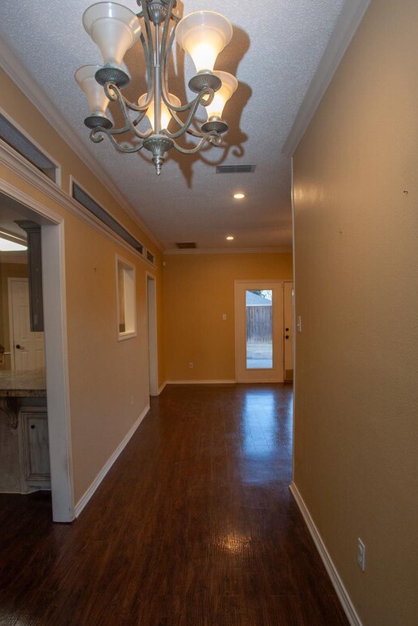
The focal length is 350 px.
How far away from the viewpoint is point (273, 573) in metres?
1.84

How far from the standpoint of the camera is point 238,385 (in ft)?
22.6

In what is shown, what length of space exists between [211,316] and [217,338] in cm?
47

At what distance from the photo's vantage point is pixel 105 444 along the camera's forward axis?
3.12 meters

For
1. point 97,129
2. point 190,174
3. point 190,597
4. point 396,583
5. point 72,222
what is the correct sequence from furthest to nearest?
point 190,174 > point 72,222 > point 190,597 > point 97,129 > point 396,583

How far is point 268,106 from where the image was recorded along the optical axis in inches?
92.3

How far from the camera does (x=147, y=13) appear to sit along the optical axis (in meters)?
1.28

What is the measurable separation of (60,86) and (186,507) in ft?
9.20

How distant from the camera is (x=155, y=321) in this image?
6101mm

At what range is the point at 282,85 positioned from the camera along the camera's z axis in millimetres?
2147

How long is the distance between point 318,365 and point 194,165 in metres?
2.03

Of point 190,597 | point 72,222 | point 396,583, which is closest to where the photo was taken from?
point 396,583

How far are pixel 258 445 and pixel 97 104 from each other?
3.35 metres

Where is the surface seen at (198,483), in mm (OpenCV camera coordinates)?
(-88, 1446, 2877)

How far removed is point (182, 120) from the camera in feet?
7.76

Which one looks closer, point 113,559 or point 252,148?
point 113,559

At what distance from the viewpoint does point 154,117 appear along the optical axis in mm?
1342

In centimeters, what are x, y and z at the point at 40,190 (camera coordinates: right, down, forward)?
(-97, -70, 207)

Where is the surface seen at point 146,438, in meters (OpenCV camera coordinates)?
(-0.73, 1.47, 4.00)

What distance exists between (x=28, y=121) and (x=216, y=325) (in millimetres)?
5421

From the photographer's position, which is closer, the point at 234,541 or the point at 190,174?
the point at 234,541

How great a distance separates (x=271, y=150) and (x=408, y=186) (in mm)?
1995

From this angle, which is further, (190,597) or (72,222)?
(72,222)
